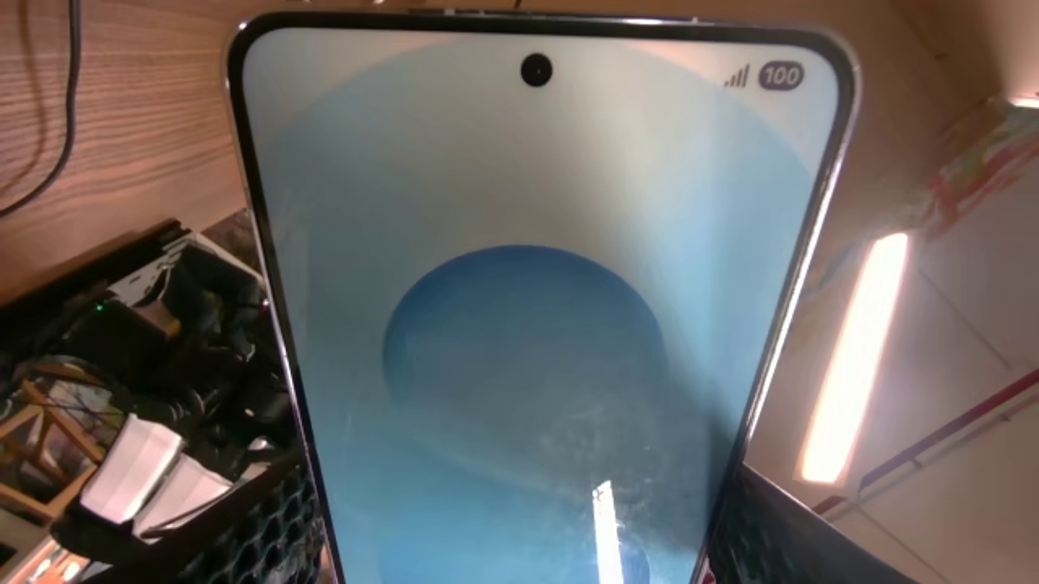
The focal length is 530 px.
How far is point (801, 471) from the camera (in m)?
2.629
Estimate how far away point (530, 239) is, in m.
0.074
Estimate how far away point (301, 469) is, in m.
0.086
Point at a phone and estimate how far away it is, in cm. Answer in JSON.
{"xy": [539, 179], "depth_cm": 7.0}
